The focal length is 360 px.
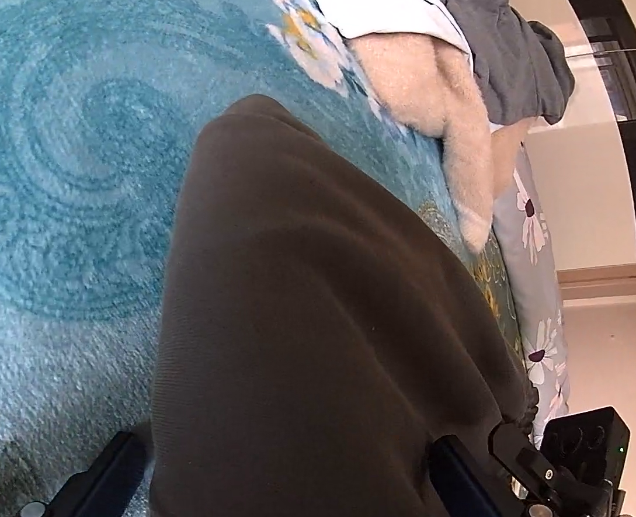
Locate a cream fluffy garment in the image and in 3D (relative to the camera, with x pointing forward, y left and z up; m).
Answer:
[430, 89], at (0.286, -0.101, 0.155)

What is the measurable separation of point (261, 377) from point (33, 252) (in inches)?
2.99

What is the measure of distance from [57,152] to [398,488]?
146 millimetres

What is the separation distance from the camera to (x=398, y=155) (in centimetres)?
28.9

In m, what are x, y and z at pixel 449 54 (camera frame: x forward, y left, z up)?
(0.274, -0.121, 0.191)

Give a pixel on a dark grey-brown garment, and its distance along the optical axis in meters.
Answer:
(306, 358), 0.090 meters

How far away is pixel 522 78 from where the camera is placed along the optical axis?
1.161 feet

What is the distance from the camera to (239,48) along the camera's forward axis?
0.573ft

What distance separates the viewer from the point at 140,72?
12.1cm

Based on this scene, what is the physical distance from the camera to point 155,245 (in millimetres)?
112

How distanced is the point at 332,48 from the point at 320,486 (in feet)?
0.963

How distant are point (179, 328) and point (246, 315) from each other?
19 mm

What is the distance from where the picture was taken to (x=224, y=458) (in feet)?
0.249

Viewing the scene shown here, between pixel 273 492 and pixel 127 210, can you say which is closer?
pixel 273 492

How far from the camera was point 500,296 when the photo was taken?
48.9cm

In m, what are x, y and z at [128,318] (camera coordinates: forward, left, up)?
(0.099, 0.059, -0.017)

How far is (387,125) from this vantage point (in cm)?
29.0

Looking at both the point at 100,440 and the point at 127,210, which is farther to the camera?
the point at 127,210

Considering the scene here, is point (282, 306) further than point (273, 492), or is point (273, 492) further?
point (282, 306)
